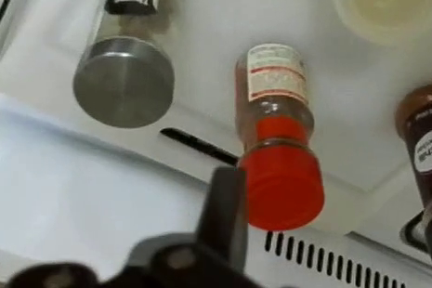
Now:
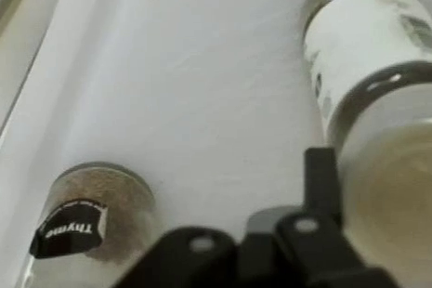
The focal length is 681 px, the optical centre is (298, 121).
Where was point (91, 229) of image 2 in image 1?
[148, 2]
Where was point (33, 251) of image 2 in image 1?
[105, 9]
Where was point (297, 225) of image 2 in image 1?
on the gripper
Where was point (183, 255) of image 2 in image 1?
on the gripper
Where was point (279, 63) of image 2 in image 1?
out of view
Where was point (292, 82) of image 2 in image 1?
out of view
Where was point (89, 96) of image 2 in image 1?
out of view
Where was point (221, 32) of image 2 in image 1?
out of view
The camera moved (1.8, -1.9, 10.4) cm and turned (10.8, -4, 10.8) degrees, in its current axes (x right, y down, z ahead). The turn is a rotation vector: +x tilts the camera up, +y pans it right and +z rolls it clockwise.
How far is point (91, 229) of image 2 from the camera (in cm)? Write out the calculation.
Same point in image 1: (148, 2)
Lens distortion: small
With the camera's turn undone = (148, 2) rotated by (-10.8, 4, -10.8) degrees = (191, 157)
Disparity in x = 191 - 91 = 100 px
Pixels from centre = 191 - 298 = -107 px
Depth = (focal length * move right - pixels from centre * move ahead) / disparity = (681 * 1.8 - (-107) * 10.4) / 100 = (1225.8 - (-1112.8)) / 100 = 2338.6 / 100 = 23.4 cm
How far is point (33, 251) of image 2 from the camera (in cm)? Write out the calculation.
Same point in image 1: (105, 9)
Lens distortion: small
With the camera's turn undone = (105, 9) rotated by (-10.8, 4, -10.8) degrees = (152, 171)
Disparity in x = 152 - 33 = 119 px
Pixels from centre = 152 - 298 = -146 px
Depth = (focal length * move right - pixels from centre * move ahead) / disparity = (681 * 1.8 - (-146) * 10.4) / 119 = (1225.8 - (-1518.4)) / 119 = 2744.2 / 119 = 23.1 cm
